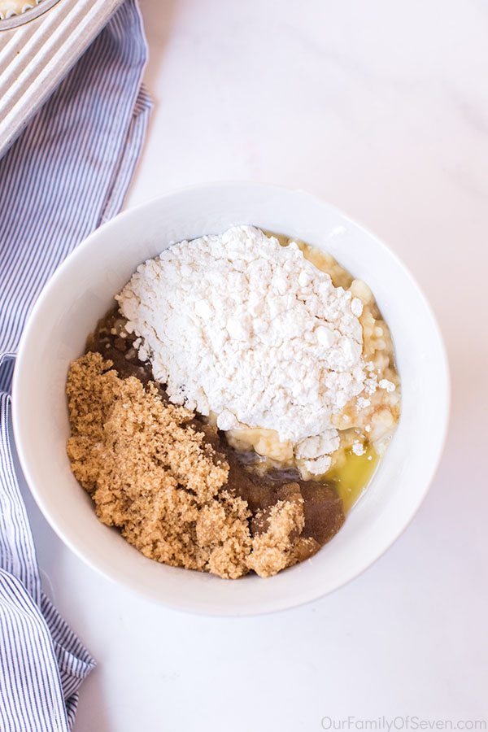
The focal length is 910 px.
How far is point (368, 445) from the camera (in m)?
0.494
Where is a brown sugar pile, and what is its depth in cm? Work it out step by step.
Position in the image: (174, 481)
Endpoints: (67, 394), (284, 567)
Size in the image = √((284 - 67)² + (567 - 394)²) = 278 px
True size ≈ 14.0 cm
Depth = focal length · true size / size in the image = 910 · 14.0 / 278 = 45.8 cm
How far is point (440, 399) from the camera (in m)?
0.453
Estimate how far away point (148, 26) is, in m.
0.550
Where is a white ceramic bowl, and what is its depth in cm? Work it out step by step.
Position in the image: (94, 300)
Endpoints: (23, 339), (439, 446)
Size in the image = √((439 - 23)² + (446 - 339)²) = 430 px
True size ≈ 21.6 cm
Depth = focal length · true size / size in the image = 910 · 21.6 / 430 = 45.7 cm
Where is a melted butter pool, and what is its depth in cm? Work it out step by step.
Position in the image: (353, 476)
Endpoints: (340, 496), (372, 446)
Size in the image = √((372 - 340)² + (496 - 446)²) = 59 px
True size ≈ 3.2 cm
Depth = focal length · true size / size in the image = 910 · 3.2 / 59 = 49.4 cm
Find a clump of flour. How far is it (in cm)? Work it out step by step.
Position in the image: (250, 336)
Endpoints: (141, 265), (348, 399)
Size in the image = √((348 - 141)² + (399 - 265)²) = 247 px
True size ≈ 12.6 cm
Depth = focal length · true size / size in the image = 910 · 12.6 / 247 = 46.4 cm
